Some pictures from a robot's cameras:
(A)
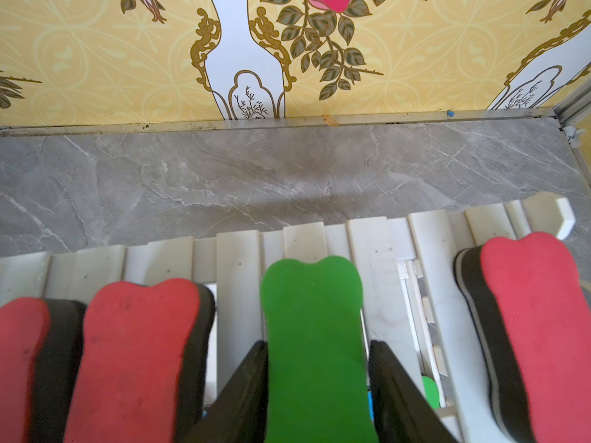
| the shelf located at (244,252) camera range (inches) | 4.6 |
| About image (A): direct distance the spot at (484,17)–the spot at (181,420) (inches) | 20.7 |
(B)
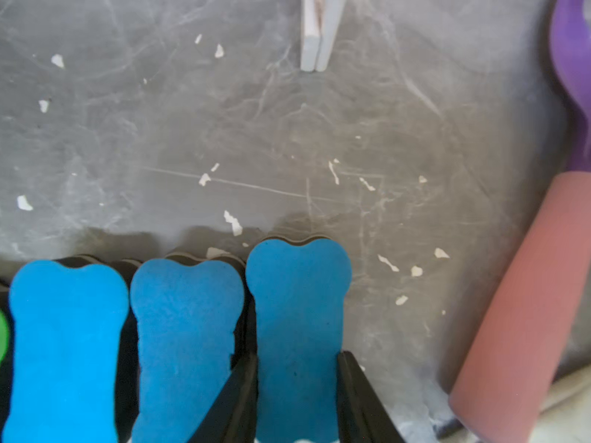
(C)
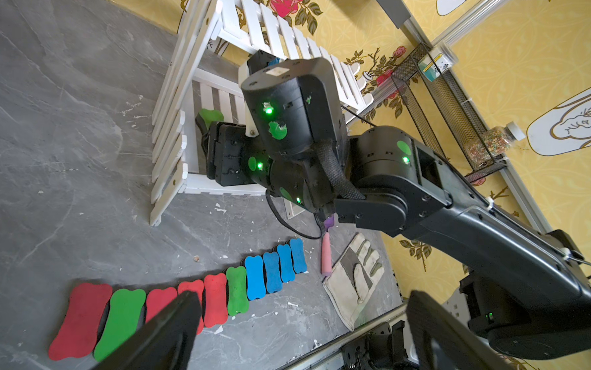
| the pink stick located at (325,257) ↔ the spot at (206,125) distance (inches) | 15.9 |
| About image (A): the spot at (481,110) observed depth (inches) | 19.4 |
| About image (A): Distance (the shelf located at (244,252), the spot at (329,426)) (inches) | 2.7 |
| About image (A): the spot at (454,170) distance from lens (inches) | 17.2 |
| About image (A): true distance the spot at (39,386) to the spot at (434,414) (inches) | 4.7 |
